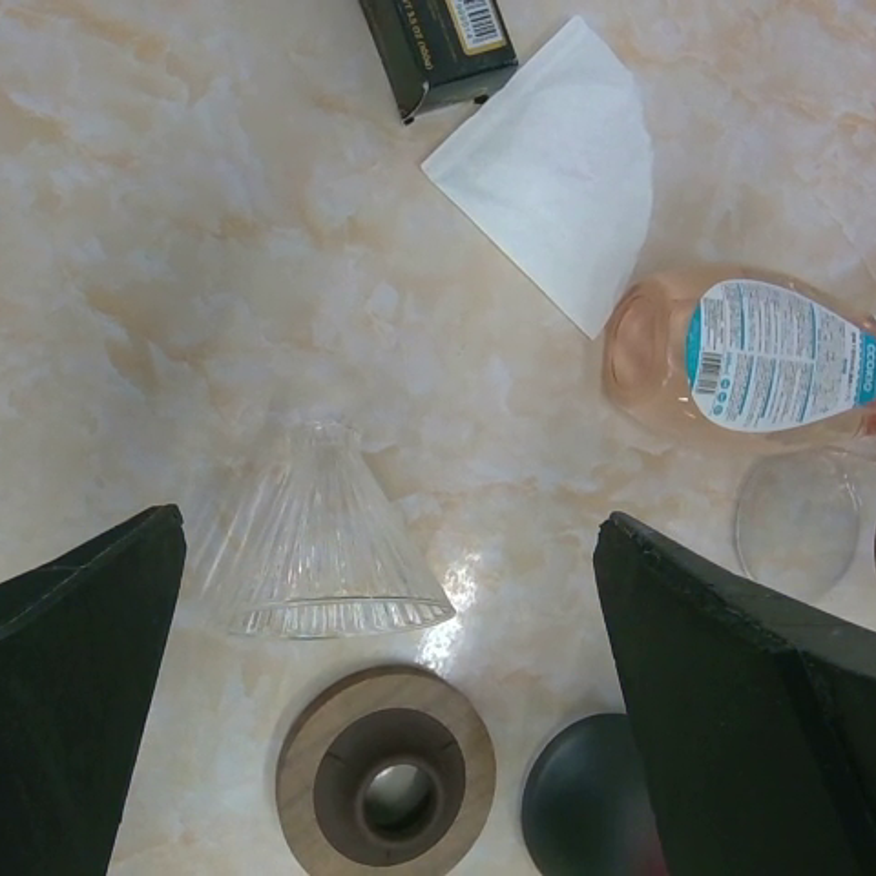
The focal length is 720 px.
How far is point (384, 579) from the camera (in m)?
0.326
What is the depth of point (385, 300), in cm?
32.7
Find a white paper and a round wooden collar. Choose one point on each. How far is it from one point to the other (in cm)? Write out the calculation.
White paper: pixel (546, 168), depth ≈ 34.2 cm
Round wooden collar: pixel (389, 716), depth ≈ 31.1 cm
Difference in the image plane ≈ 26.2 cm
Depth difference = 34.2 − 31.1 = 3.1 cm
Distance = √(difference in the image plane² + depth difference²) = √(26.2² + 3.1²) = 26.4 cm
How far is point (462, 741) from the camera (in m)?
0.320
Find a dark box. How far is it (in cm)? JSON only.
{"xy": [446, 50], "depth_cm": 29.2}
